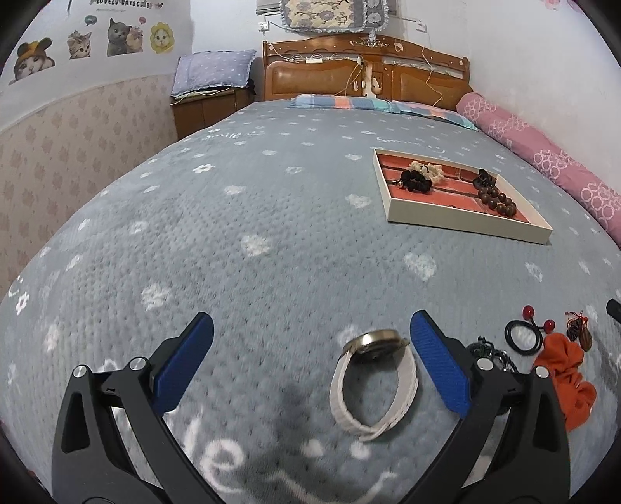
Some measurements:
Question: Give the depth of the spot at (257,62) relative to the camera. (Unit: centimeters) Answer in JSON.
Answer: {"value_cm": 154.5}

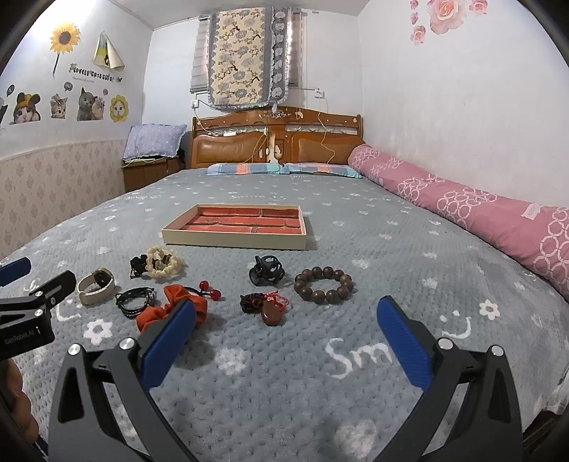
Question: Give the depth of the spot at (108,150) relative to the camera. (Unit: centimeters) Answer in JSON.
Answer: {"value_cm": 148.4}

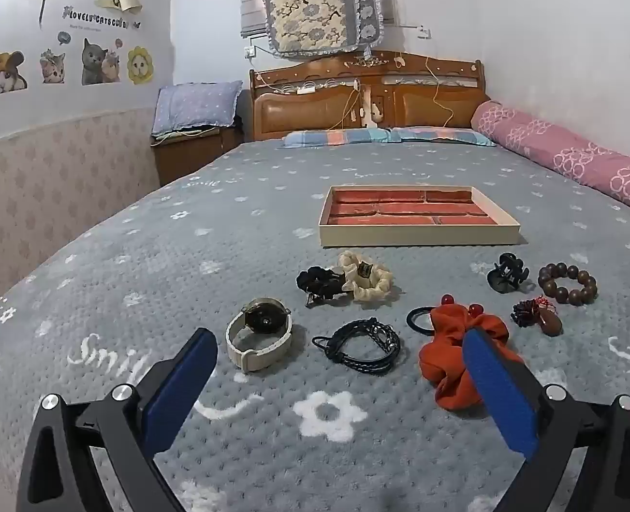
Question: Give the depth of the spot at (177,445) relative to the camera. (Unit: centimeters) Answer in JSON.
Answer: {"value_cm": 17.4}

